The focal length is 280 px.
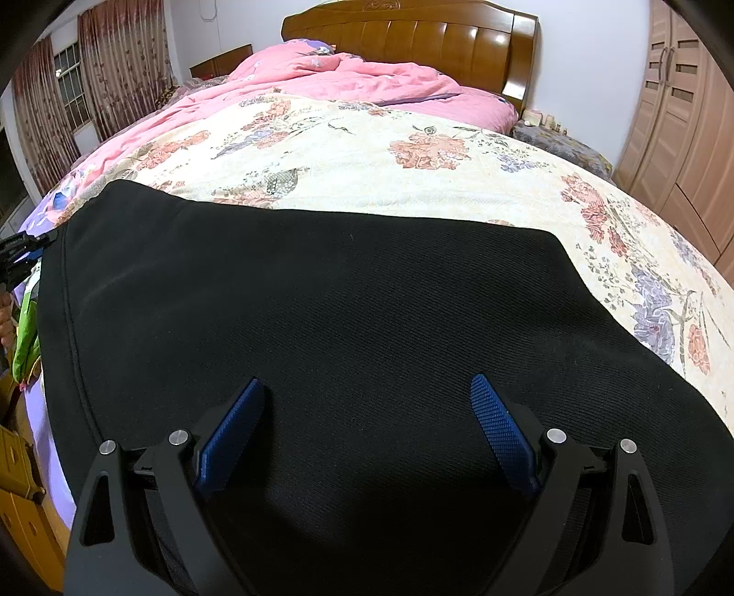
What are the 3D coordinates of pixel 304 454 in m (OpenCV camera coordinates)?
(-0.026, 0.060, 0.099)

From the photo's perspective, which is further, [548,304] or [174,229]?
[174,229]

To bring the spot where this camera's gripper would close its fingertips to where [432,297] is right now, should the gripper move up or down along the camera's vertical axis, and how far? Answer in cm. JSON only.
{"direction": "up", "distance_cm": 4.0}

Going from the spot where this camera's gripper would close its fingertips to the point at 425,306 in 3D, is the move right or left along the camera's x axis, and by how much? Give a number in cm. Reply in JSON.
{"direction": "right", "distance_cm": 2.5}

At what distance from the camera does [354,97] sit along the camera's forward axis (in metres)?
0.717

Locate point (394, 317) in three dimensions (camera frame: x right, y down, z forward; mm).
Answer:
(11, 6, 130)

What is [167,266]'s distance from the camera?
6.51 inches

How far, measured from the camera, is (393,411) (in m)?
0.107

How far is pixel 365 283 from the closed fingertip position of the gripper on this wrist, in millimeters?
48

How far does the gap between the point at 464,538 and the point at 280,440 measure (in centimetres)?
8.4

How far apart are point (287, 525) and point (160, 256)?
0.200m

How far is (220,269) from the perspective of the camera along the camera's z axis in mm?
158

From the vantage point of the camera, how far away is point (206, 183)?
0.874 feet

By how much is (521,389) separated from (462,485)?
0.047m

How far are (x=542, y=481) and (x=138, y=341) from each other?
206mm

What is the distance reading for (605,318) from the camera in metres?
0.116

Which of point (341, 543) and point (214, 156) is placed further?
point (214, 156)

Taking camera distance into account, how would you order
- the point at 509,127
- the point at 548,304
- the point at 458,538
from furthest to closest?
the point at 509,127 > the point at 548,304 > the point at 458,538

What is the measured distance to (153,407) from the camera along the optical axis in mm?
109

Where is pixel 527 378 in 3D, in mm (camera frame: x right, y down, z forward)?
(69, 33, 107)

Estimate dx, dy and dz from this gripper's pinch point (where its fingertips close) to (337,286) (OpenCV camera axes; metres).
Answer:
(-0.018, -0.045, 0.013)

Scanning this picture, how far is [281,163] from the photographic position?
268 millimetres

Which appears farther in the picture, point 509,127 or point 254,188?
point 509,127

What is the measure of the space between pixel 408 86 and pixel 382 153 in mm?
894

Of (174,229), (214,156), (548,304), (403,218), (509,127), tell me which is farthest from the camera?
(509,127)

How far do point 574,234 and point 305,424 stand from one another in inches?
9.66

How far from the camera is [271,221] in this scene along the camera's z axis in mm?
173
